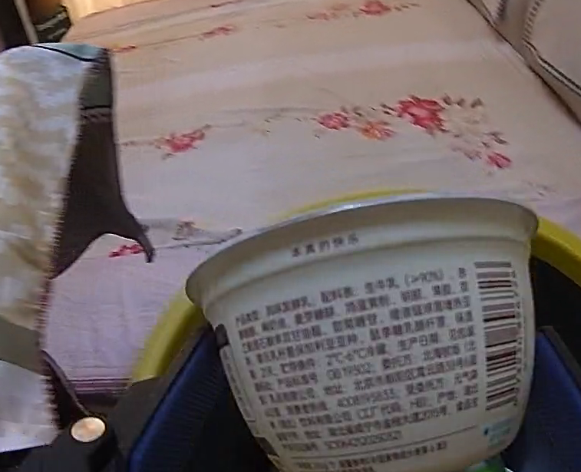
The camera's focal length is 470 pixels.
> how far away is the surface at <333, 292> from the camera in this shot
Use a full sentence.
The distance from the camera to the surface at <333, 292> is 0.09 meters.
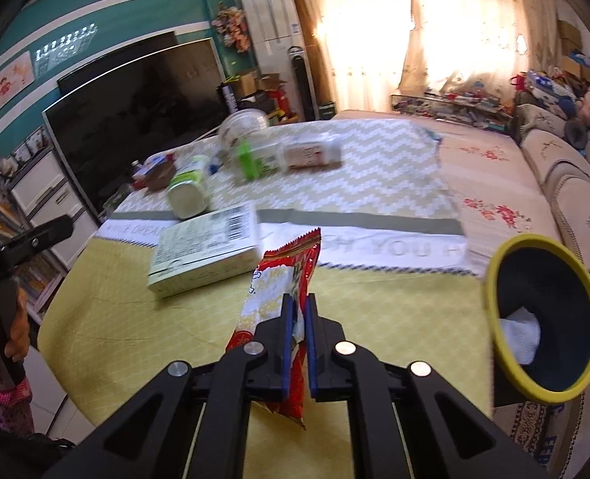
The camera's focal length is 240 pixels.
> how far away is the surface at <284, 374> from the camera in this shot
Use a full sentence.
The distance from the camera to the surface at <284, 374> is 0.07 meters.
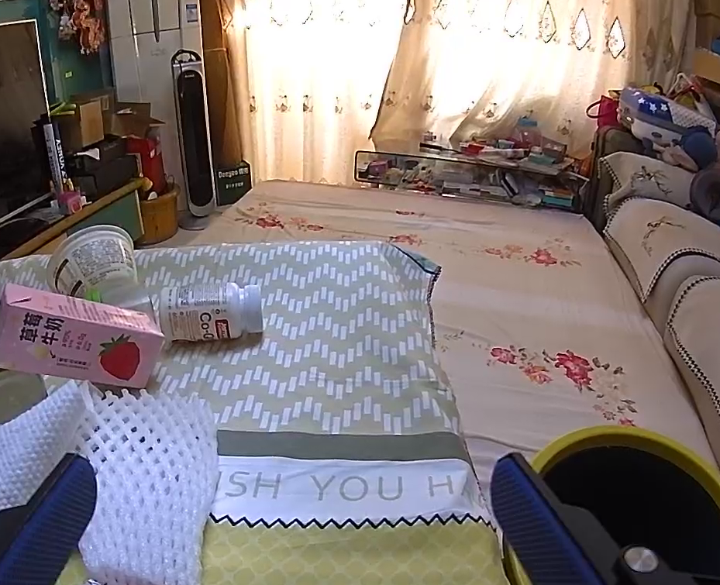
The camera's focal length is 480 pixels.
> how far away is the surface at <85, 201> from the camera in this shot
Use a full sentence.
The distance from the camera to the surface at <85, 201> is 1.77 meters.
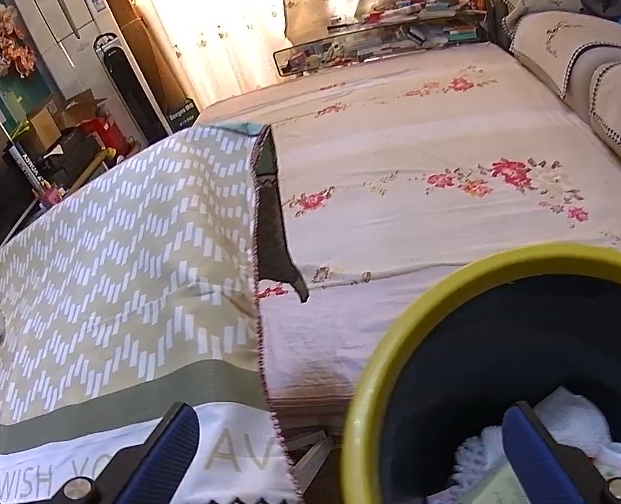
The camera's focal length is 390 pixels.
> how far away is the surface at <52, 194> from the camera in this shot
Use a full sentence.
The distance from the camera to the surface at <52, 194> is 1.62 meters.
